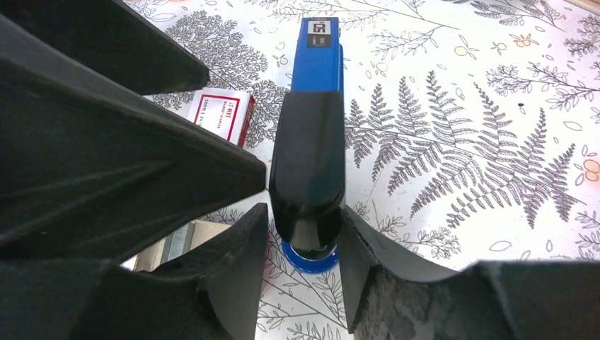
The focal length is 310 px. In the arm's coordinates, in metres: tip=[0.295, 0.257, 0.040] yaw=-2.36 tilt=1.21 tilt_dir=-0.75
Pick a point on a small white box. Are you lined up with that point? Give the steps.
Small white box: at (221, 108)
Spot straight below the gripper: (301, 211)
Error right in the image ≈ -0.053 m
Error up in the image ≈ 0.073 m
Image right, in the arm's axes = (cos(yaw), sin(yaw)) = (cos(-2.36), sin(-2.36)) = (-0.710, -0.704)
Image up, in the arm's axes = (-sin(yaw), cos(yaw)) = (0.704, -0.710)
Move = error right × image right + error up × image up = -0.053 × (-0.710, -0.704) + 0.073 × (0.704, -0.710) = (0.089, -0.015) m
New position = tip + move = (0.295, 0.257) + (0.089, -0.015) = (0.384, 0.242) m
Length of the move = √(0.089² + (-0.015)²) = 0.090 m
Lined up (within 0.02 m)? 0.090 ≥ 0.02, so no
